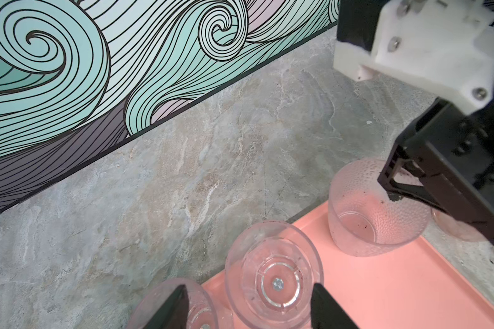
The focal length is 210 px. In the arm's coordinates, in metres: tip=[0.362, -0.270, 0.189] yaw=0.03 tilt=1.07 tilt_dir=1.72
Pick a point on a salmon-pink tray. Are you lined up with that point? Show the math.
Salmon-pink tray: at (411, 303)
Going straight down, the gripper lands at: (282, 308)
Error right in the image ≈ 0.136 m
Error up in the image ≈ 0.004 m
Image right, in the arm's axes = (cos(yaw), sin(yaw)) = (cos(0.03), sin(0.03)) = (1.000, 0.030)
Image up, in the arm's axes = (-sin(yaw), cos(yaw)) = (-0.030, 1.000)
Move = error right × image right + error up × image up = 0.136 × (1.000, 0.030) + 0.004 × (-0.030, 1.000) = (0.136, 0.008) m
Target = tip + move = (0.362, -0.270) + (0.136, 0.008) = (0.498, -0.262) m
Length of the move = √(0.136² + 0.008²) = 0.136 m
Lined up (within 0.02 m)? 0.136 ≥ 0.02, so no
